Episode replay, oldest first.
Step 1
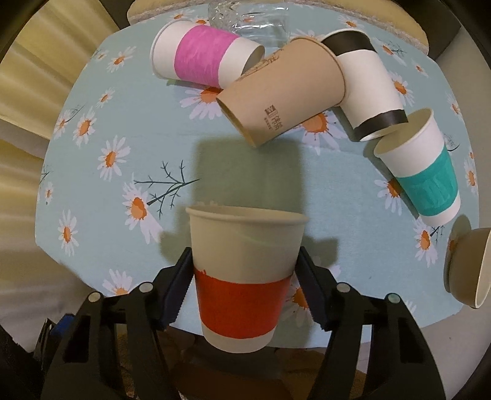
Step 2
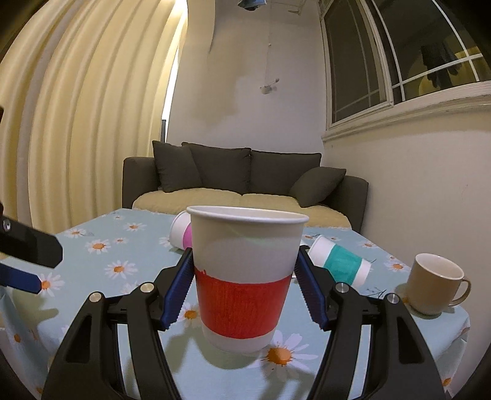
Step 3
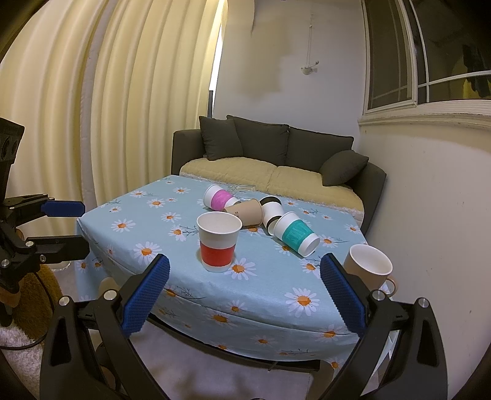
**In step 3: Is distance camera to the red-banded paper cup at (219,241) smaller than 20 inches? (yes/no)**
yes

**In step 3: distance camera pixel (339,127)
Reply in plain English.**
The estimated depth of pixel (339,127) from the camera is 54.9 inches.

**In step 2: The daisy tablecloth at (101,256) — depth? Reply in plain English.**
The daisy tablecloth at (101,256) lies at roughly 9.8 inches from the camera.

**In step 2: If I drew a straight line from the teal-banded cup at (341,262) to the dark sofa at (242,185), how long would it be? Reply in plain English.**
The actual distance between the teal-banded cup at (341,262) and the dark sofa at (242,185) is close to 46.8 inches.

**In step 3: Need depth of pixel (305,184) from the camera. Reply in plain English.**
Seen from the camera, pixel (305,184) lies at a depth of 41.3 inches.

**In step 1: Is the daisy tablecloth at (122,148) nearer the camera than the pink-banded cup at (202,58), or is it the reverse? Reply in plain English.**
Between the daisy tablecloth at (122,148) and the pink-banded cup at (202,58), the one more in the foreground is the pink-banded cup.

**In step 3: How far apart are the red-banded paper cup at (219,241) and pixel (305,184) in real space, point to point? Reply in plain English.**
The distance of the red-banded paper cup at (219,241) from pixel (305,184) is about 34.6 inches.

